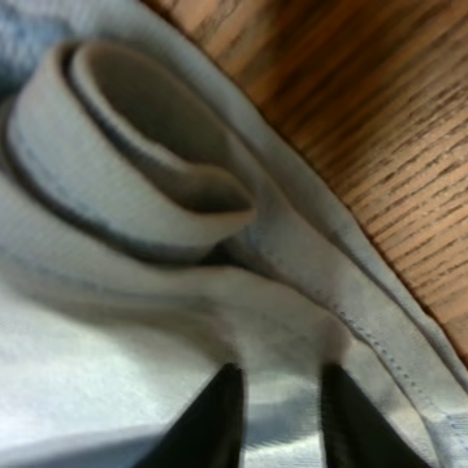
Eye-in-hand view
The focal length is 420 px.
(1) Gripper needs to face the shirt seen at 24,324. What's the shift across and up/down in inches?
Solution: left by 2.0, up by 0.8
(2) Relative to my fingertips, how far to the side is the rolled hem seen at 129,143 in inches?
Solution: left by 0.9
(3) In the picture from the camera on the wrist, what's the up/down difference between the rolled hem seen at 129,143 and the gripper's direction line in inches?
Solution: up by 2.2
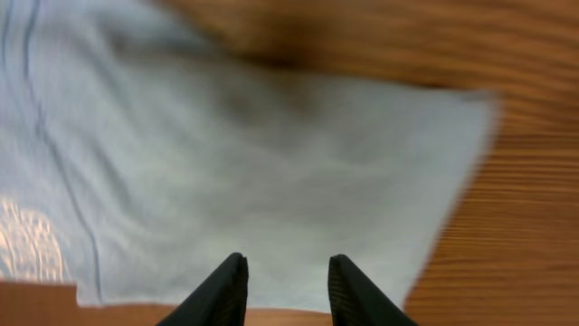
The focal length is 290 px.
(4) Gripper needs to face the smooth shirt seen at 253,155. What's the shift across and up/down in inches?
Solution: left by 0.7, up by 0.3
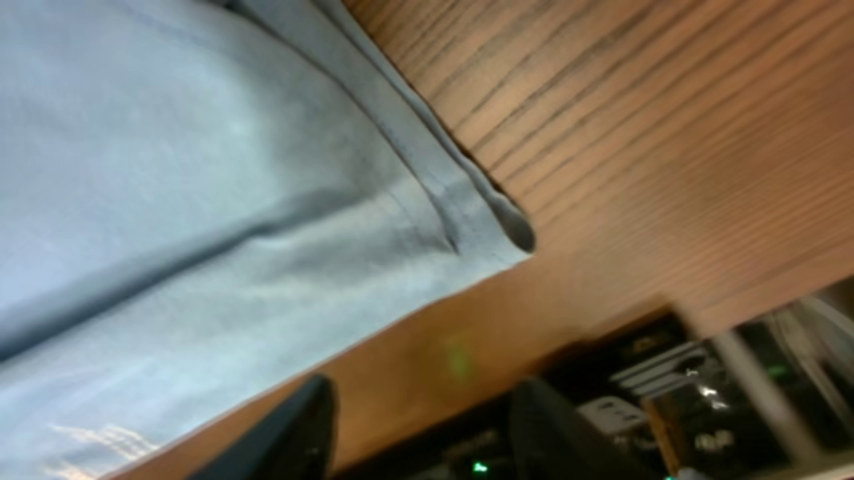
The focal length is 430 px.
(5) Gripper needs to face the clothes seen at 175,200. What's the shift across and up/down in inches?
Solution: left by 3.2, up by 1.0
